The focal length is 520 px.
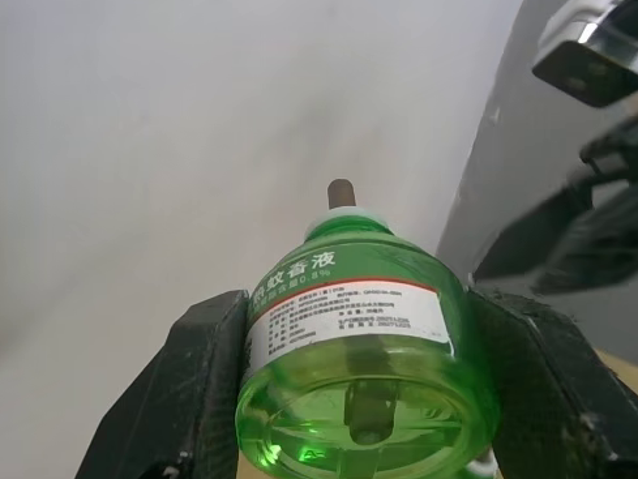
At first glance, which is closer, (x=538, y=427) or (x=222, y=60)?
(x=538, y=427)

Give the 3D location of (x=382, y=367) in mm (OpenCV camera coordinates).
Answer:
(9, 18, 71)

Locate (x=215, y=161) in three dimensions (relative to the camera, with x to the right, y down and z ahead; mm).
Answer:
(-47, -35, 233)

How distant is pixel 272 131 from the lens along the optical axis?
0.864 feet

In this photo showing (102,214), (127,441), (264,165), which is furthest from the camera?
(264,165)

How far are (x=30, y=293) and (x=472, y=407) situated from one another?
0.486 ft

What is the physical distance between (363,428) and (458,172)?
0.616 meters

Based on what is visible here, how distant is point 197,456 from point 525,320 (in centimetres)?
4.9

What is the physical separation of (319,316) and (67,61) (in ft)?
0.400

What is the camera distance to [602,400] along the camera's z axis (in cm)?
6.1

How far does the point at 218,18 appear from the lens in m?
0.203

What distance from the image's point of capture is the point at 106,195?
0.181 metres

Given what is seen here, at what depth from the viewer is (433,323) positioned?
0.076m

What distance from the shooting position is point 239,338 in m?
0.085

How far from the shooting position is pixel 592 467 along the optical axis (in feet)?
0.187

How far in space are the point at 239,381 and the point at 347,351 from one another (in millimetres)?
20

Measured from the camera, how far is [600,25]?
18.7cm

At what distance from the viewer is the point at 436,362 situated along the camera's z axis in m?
0.072

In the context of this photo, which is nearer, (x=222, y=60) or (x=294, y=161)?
(x=222, y=60)

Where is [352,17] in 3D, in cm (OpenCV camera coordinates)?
(1.9, -12.4, 29.1)

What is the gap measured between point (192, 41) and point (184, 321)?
14.5cm

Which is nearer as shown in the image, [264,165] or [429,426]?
[429,426]

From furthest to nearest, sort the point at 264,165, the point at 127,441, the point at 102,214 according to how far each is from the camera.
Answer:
the point at 264,165, the point at 102,214, the point at 127,441
